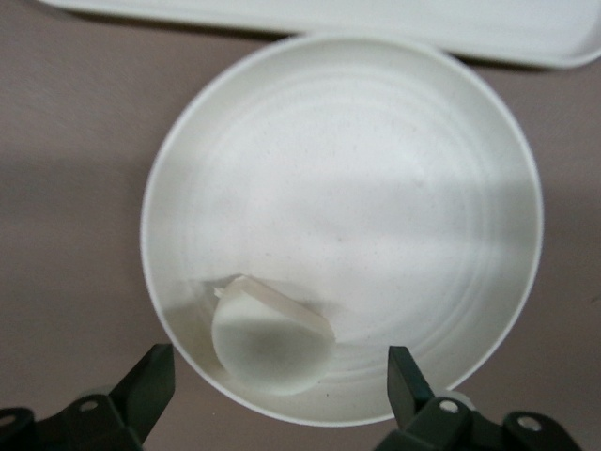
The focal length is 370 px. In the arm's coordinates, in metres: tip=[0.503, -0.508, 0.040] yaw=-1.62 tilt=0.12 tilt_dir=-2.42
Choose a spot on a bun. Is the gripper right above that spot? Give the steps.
Bun: at (269, 344)
Going straight down, the gripper lands at: (279, 340)
Error right in the image ≈ -0.005 m
Error up in the image ≈ -0.001 m
Image right, in the arm's axes = (cos(yaw), sin(yaw)) = (cos(-1.62), sin(-1.62)) = (-0.049, -0.999)
Image up, in the arm's axes = (-sin(yaw), cos(yaw)) = (0.999, -0.049)
Move = error right × image right + error up × image up = -0.005 × (-0.049, -0.999) + (-0.001) × (0.999, -0.049) = (-0.001, 0.005) m
Target = tip + move = (0.503, -0.508) + (-0.001, 0.005) = (0.502, -0.503) m
Distance to move = √((-0.001)² + 0.005²) = 0.005 m
Lined up (within 0.02 m)? 0.005 < 0.02, so yes
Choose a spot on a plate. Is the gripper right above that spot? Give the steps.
Plate: at (376, 189)
Going straight down, the gripper lands at: (279, 340)
Error right in the image ≈ 0.054 m
Error up in the image ≈ 0.077 m
Image right, in the arm's axes = (cos(yaw), sin(yaw)) = (cos(-1.62), sin(-1.62)) = (-0.049, -0.999)
Image up, in the arm's axes = (-sin(yaw), cos(yaw)) = (0.999, -0.049)
Move = error right × image right + error up × image up = 0.054 × (-0.049, -0.999) + 0.077 × (0.999, -0.049) = (0.074, -0.058) m
Target = tip + move = (0.503, -0.508) + (0.074, -0.058) = (0.577, -0.566) m
Distance to move = √(0.074² + (-0.058)²) = 0.094 m
Lined up (within 0.02 m)? 0.094 ≥ 0.02, so no
